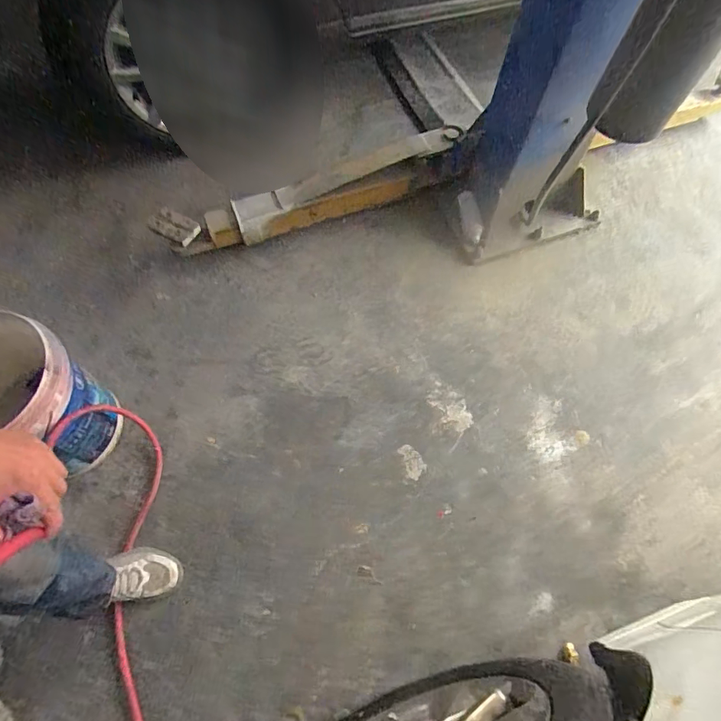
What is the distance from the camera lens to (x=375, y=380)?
1310 mm

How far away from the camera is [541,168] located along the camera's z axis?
1329 mm

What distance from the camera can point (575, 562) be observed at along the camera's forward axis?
3.583 feet

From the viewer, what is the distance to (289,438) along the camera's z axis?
3.949 ft

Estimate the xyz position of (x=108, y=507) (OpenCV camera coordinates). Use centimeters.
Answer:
(-63.0, 36.6, 112.0)

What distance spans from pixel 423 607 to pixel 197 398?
79.3 centimetres

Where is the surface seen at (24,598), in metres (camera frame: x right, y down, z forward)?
(-0.499, 0.354, 0.666)

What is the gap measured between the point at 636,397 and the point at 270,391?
1063 millimetres

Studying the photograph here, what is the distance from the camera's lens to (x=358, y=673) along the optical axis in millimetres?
989

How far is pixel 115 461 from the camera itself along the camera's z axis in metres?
1.174

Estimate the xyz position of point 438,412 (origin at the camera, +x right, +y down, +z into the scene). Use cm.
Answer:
(22.0, 14.6, 126.7)

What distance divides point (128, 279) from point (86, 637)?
1002 mm

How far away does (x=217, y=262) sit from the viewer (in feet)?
4.647

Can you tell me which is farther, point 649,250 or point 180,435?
point 649,250

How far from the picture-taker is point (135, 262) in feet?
4.780

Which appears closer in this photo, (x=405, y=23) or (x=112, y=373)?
(x=112, y=373)

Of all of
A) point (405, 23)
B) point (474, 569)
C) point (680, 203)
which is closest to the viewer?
point (474, 569)

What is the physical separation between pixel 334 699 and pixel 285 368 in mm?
806

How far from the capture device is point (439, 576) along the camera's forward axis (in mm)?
1100

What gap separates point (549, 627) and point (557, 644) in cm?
3.6

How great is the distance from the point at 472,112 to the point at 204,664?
194.5cm

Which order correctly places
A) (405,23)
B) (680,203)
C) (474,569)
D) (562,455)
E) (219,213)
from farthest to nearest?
(405,23), (680,203), (219,213), (562,455), (474,569)
